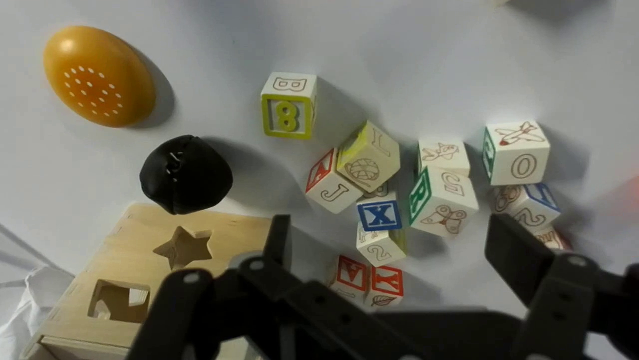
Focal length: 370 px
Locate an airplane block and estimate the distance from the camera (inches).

[516, 153], 9 in

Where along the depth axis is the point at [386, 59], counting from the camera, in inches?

Close to 9 in.

